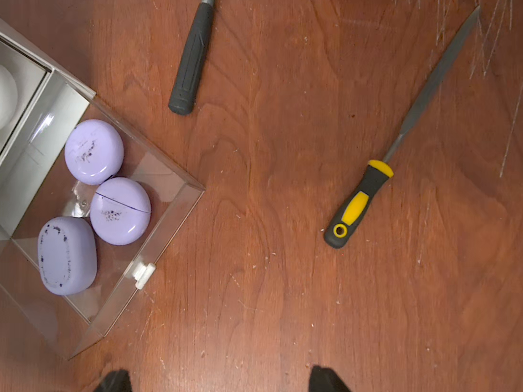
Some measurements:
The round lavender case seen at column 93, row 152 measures 4.8 centimeters across.
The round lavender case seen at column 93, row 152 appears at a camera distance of 25.5 centimeters.
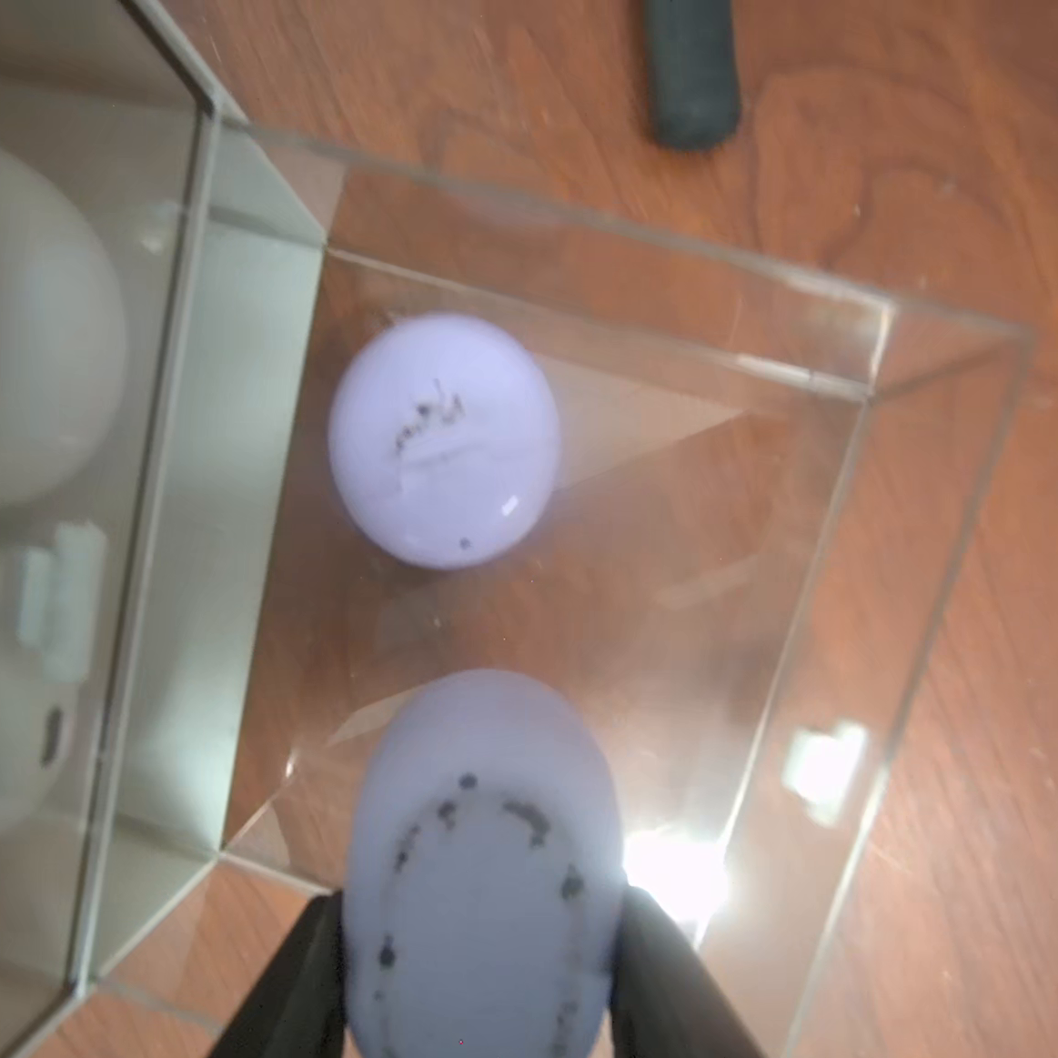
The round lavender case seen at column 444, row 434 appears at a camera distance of 12.4 centimeters.
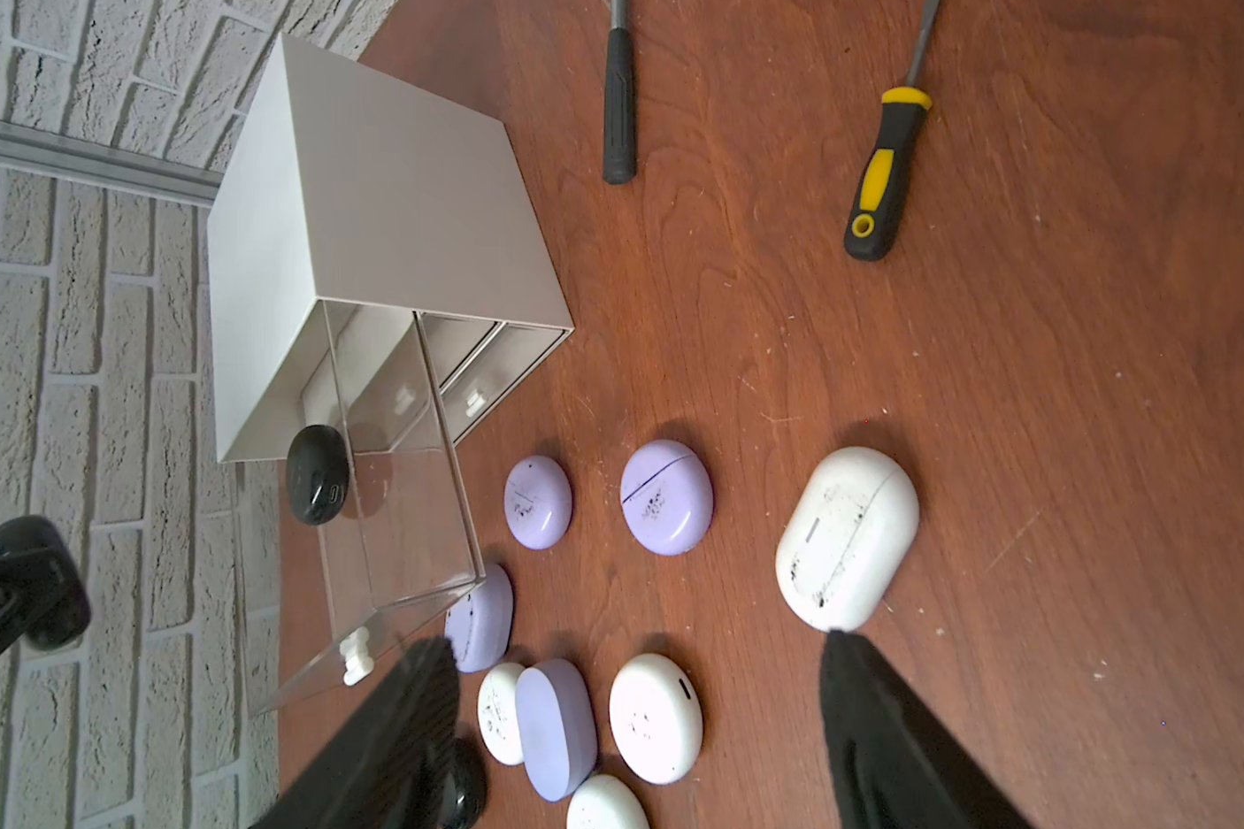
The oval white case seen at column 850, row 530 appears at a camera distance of 21.0 centimeters.
